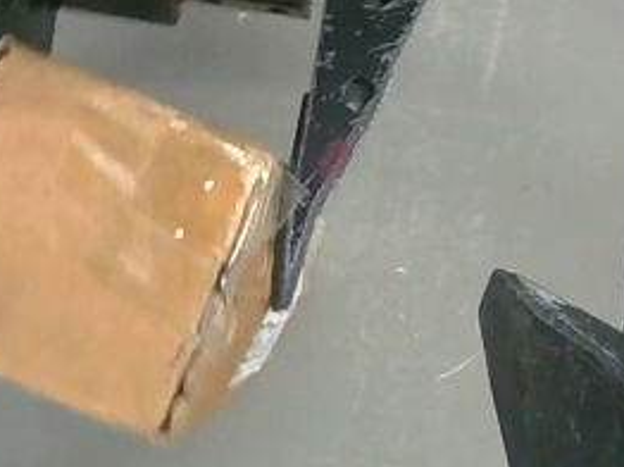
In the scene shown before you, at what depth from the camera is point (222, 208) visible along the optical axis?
206 millimetres

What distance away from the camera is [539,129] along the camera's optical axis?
1.460 feet

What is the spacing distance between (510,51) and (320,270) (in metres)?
0.137

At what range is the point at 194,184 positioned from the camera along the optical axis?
0.678 feet

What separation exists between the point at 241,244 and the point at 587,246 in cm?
27.4

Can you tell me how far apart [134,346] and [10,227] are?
40 mm

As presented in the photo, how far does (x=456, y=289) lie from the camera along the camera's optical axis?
44.1 cm

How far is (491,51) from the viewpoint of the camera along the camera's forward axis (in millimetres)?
447

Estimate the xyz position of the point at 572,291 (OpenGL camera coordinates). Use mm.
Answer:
(117, -26, -442)

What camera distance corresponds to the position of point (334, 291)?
44.0 cm

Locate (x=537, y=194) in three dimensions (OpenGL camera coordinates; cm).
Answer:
(10.3, 1.9, -44.4)

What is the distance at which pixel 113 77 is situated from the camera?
1.455 ft

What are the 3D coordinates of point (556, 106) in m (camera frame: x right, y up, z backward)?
(0.112, 0.060, -0.446)

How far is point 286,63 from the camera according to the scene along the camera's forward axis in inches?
17.52

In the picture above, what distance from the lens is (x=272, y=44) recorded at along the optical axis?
445mm

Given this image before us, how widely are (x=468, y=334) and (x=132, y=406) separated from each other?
25.7cm

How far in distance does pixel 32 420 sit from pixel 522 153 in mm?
262

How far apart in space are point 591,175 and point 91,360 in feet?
0.987
